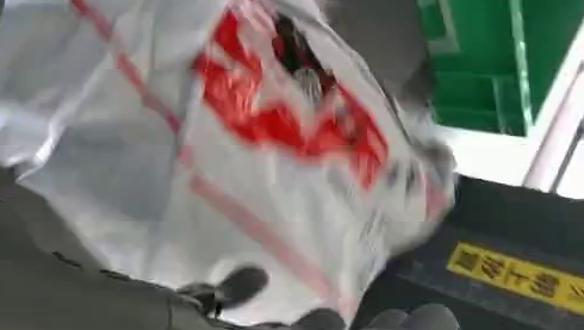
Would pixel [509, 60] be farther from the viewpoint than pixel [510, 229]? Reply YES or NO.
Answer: YES
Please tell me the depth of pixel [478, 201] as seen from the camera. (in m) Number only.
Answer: 0.338
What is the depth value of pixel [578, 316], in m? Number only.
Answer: 0.265
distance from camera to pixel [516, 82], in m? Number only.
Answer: 0.474
